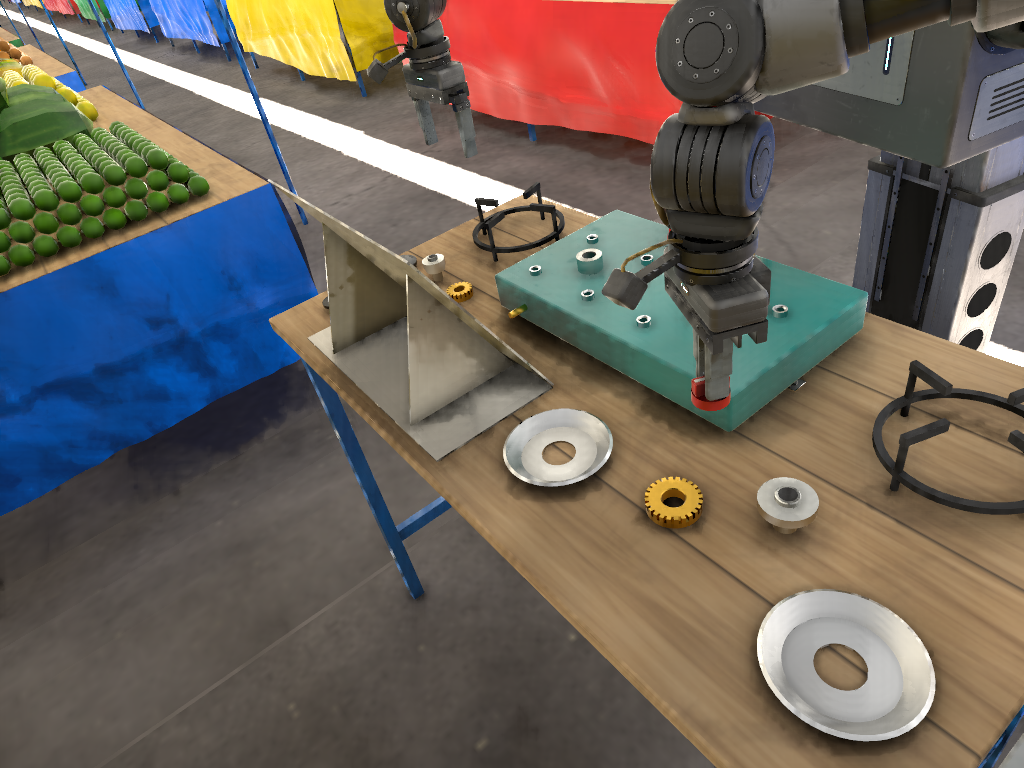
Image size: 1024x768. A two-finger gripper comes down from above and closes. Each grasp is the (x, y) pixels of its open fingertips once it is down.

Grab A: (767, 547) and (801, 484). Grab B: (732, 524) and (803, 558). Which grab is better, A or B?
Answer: A

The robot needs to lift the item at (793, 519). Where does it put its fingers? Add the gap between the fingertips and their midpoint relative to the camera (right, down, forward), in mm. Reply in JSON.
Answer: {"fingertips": [[745, 508], [827, 521]], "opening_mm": 77, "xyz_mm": [272, 130, 681]}

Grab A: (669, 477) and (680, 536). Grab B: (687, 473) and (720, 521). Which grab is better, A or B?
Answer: A

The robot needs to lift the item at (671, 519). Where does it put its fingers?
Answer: [[636, 505], [712, 505]]

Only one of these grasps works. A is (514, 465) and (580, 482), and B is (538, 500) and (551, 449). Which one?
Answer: B

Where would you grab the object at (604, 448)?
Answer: [[540, 501], [552, 448]]

